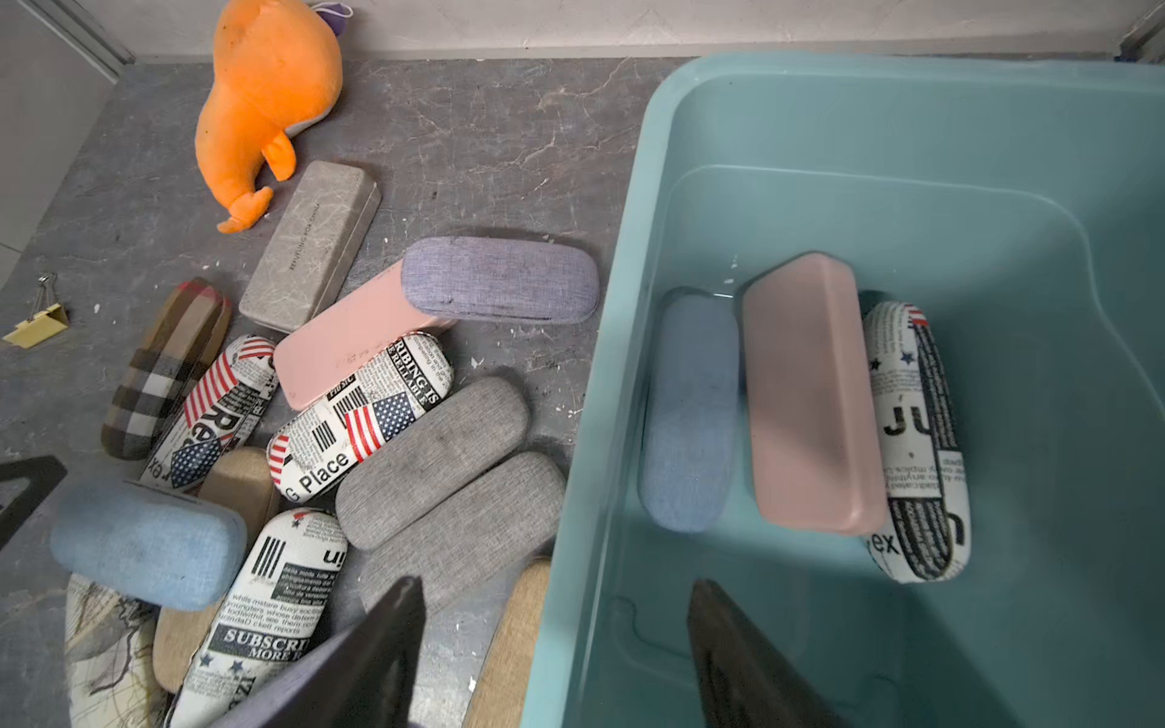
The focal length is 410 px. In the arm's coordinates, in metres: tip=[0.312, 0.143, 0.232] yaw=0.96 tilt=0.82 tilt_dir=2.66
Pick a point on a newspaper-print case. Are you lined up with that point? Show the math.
Newspaper-print case: at (916, 441)
Going straight down, the gripper lands at: (581, 573)
Offset right in the image ≈ 0.180 m
Offset up in the image ≈ 0.057 m
Image right, in the arm's axes = (cos(yaw), sin(yaw)) = (cos(0.96), sin(0.96)) = (0.574, 0.819)
Image up, in the arm's axes = (-sin(yaw), cos(yaw)) = (-0.819, 0.574)
Move = offset right × image right + offset up × image up = 0.180 × (0.574, 0.819) + 0.057 × (-0.819, 0.574) = (0.057, 0.180) m
New position = tip + move = (0.312, 0.143) + (0.057, 0.180) = (0.369, 0.323) m
Distance to move = √(0.057² + 0.180²) = 0.189 m
Lined up (within 0.02 m)? 0.189 ≥ 0.02, so no
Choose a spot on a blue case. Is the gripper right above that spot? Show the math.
Blue case: at (690, 409)
Going straight down, the gripper lands at: (581, 573)
Offset right in the image ≈ 0.064 m
Offset up in the image ≈ 0.084 m
Image right, in the arm's axes = (cos(yaw), sin(yaw)) = (cos(0.96), sin(0.96)) = (0.574, 0.819)
Image up, in the arm's axes = (-sin(yaw), cos(yaw)) = (-0.819, 0.574)
Move = offset right × image right + offset up × image up = 0.064 × (0.574, 0.819) + 0.084 × (-0.819, 0.574) = (-0.032, 0.101) m
New position = tip + move = (0.312, 0.143) + (-0.032, 0.101) = (0.280, 0.244) m
Distance to move = √((-0.032)² + 0.101²) = 0.106 m
Lined up (within 0.02 m)? 0.106 ≥ 0.02, so no
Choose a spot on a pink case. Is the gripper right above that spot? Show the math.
Pink case: at (810, 391)
Going straight down, the gripper lands at: (581, 573)
Offset right in the image ≈ 0.128 m
Offset up in the image ≈ 0.085 m
Image right, in the arm's axes = (cos(yaw), sin(yaw)) = (cos(0.96), sin(0.96)) = (0.574, 0.819)
Image up, in the arm's axes = (-sin(yaw), cos(yaw)) = (-0.819, 0.574)
Move = offset right × image right + offset up × image up = 0.128 × (0.574, 0.819) + 0.085 × (-0.819, 0.574) = (0.004, 0.154) m
New position = tip + move = (0.312, 0.143) + (0.004, 0.154) = (0.316, 0.297) m
Distance to move = √(0.004² + 0.154²) = 0.154 m
Lined up (within 0.02 m)? 0.154 ≥ 0.02, so no
